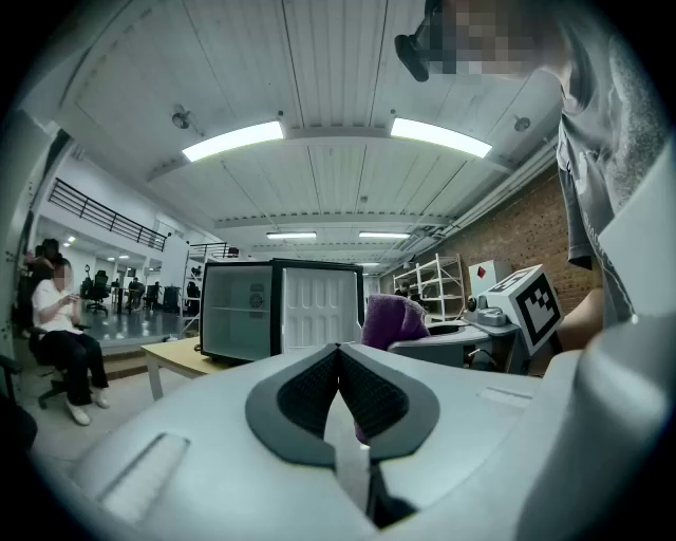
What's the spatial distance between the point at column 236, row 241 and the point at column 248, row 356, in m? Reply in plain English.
roughly 4.5 m
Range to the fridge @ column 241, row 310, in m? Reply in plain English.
About 0.8 m from the camera.
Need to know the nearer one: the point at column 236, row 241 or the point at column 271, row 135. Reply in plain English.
The closer one is the point at column 271, row 135.
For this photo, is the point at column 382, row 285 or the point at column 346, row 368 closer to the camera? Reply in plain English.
The point at column 346, row 368 sits closer.
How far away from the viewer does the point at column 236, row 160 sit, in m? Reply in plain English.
It's roughly 1.7 m from the lens.
